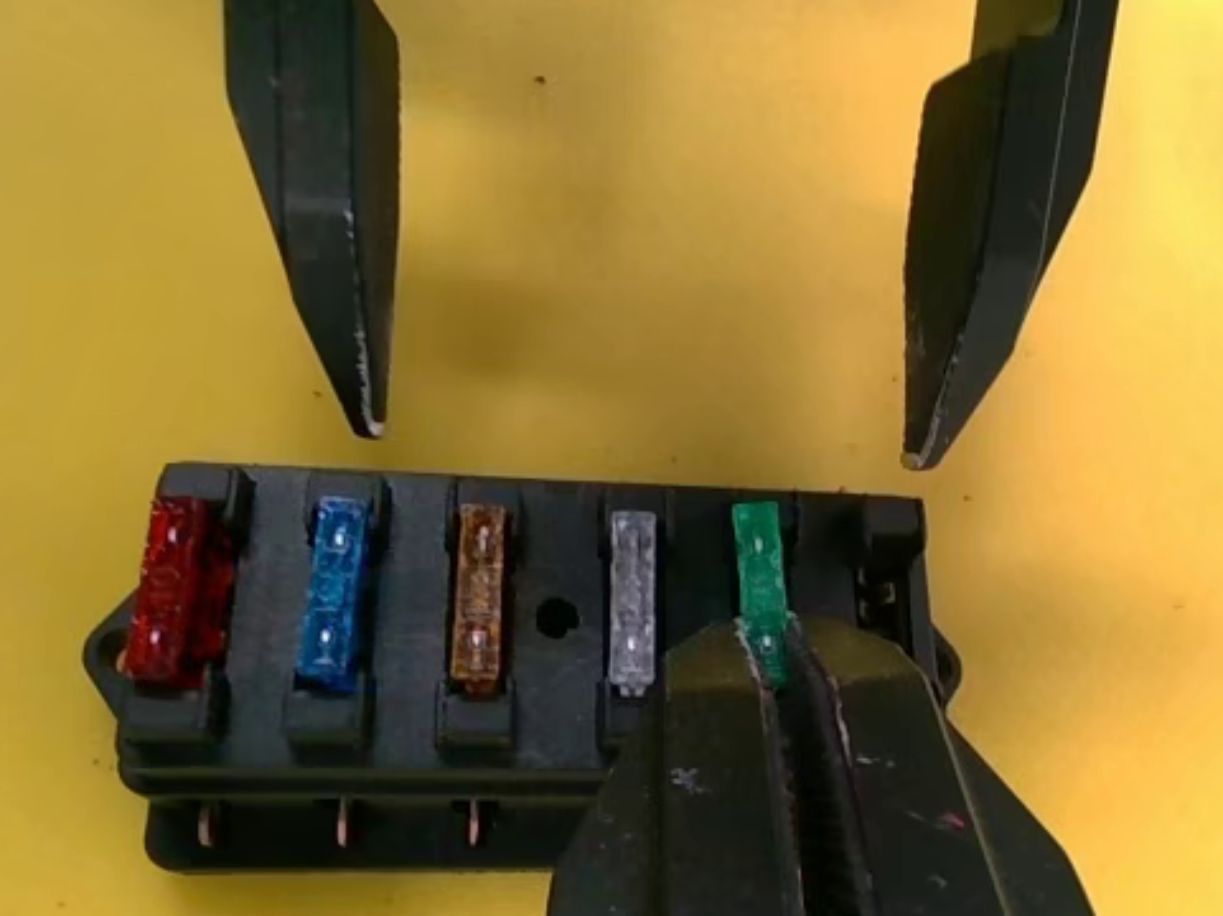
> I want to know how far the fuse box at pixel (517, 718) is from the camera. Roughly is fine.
about 4 inches
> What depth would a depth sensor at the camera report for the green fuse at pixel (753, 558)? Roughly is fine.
about 4 inches
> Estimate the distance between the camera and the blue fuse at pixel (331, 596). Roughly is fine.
about 4 inches
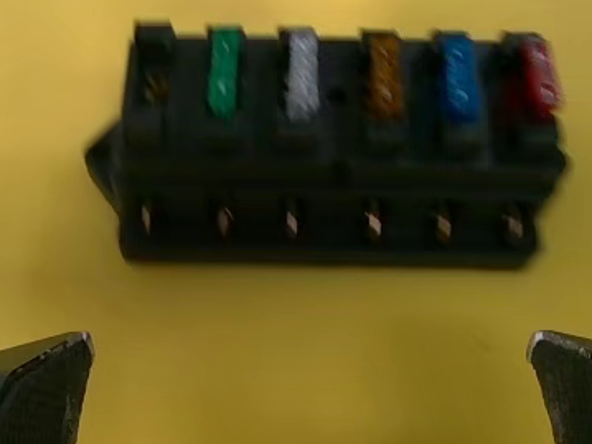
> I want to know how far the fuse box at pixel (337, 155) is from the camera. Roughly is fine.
about 5 inches
